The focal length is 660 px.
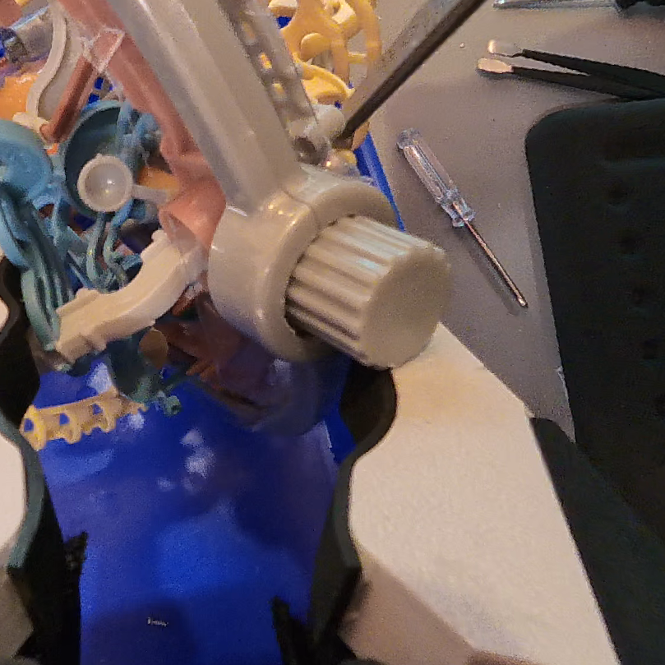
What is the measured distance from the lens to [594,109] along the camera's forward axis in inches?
12.20

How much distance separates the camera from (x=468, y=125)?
318 millimetres

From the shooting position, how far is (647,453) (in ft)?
0.89

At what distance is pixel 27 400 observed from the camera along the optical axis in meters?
0.10
